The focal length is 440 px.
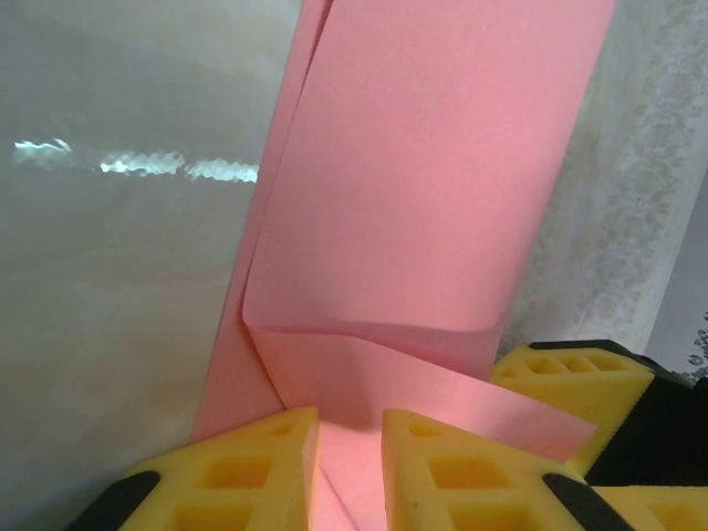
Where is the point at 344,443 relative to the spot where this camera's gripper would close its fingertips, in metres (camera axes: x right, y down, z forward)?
(-0.001, 0.006, 0.007)

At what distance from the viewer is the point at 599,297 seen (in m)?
0.258

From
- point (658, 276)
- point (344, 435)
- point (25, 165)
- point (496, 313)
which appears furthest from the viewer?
point (658, 276)

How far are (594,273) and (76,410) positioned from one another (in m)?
0.248

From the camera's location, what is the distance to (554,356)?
0.138m

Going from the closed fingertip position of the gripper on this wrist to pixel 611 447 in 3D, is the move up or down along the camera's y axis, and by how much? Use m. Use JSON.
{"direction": "down", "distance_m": 0.022}

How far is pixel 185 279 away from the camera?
0.213 feet

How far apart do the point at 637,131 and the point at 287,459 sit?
0.240 meters

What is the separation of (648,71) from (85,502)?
26.3 cm

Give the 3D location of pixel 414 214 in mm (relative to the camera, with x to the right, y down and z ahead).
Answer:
(15, -13, 100)

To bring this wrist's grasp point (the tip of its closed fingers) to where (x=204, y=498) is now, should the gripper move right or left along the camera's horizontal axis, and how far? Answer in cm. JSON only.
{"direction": "left", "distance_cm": 2.0}

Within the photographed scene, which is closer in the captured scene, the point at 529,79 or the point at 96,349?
the point at 96,349

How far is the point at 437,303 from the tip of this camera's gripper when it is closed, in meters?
0.042

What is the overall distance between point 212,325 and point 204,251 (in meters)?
0.013

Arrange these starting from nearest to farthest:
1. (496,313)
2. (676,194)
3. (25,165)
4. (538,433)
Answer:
(25,165) → (538,433) → (496,313) → (676,194)

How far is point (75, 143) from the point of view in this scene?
5.0 cm

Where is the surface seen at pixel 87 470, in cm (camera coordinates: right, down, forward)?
(-3.8, 3.0, 6.3)

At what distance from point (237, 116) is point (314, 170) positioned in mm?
17

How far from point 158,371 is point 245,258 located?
22 mm

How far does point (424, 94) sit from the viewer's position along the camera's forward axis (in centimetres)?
9.0

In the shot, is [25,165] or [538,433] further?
[538,433]

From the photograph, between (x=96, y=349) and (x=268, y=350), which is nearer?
(x=96, y=349)

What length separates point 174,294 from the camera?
0.065 m

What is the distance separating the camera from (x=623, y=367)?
0.130m

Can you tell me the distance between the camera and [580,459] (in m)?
0.137

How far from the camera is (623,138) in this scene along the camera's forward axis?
20.5 centimetres

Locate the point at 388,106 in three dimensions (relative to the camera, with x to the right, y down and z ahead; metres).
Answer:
(0.008, -0.032, 0.084)
